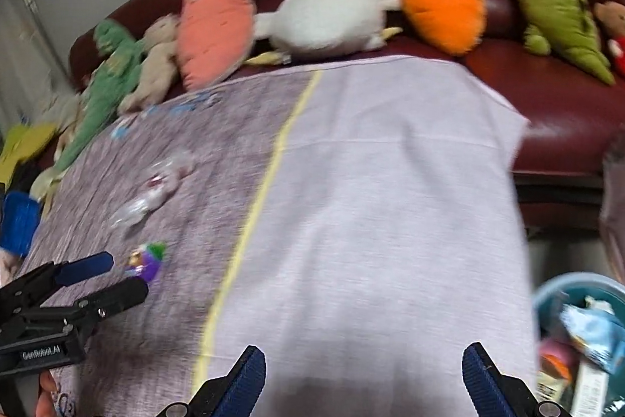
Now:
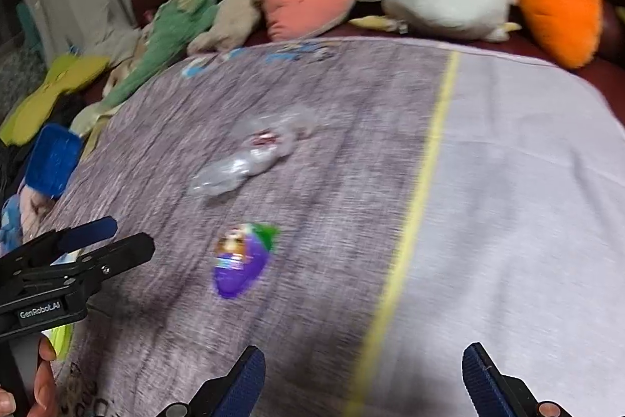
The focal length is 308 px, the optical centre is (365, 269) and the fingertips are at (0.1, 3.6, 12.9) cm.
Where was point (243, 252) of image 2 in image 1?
[141, 263]
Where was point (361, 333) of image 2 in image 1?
[210, 304]
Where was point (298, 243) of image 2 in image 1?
[177, 251]
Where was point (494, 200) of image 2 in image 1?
[315, 186]
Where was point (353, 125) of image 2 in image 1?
[222, 156]
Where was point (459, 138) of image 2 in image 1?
[298, 145]
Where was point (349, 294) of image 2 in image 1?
[205, 279]
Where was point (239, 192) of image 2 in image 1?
[144, 224]
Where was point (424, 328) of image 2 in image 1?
[250, 292]
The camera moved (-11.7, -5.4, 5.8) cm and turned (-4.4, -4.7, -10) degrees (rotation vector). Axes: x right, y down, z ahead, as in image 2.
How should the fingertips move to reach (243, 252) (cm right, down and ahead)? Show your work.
Match in image 1: (141, 263)
Lens distortion: too large to triangulate
Depth by eye ≈ 22.3 cm
Right of the camera ≈ -9.3 cm
Down from the camera ≈ -1.3 cm
From the fingertips = (right, down, depth) − fingertips = (-9.3, -1.3, 22.3) − (0.1, 3.6, 12.9) = (-9.4, -4.9, 9.4) cm
Between the fingers? no
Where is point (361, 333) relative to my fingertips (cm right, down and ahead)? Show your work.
Match in image 1: (210, 304)
Lens distortion: too large to triangulate
Depth by eye ≈ 20.5 cm
Right of the camera ≈ -0.2 cm
Down from the camera ≈ 4.4 cm
From the fingertips = (right, down, depth) − fingertips = (-0.2, 4.4, 20.5) − (0.1, 3.6, 12.9) = (-0.3, 0.8, 7.6) cm
Between the fingers? no
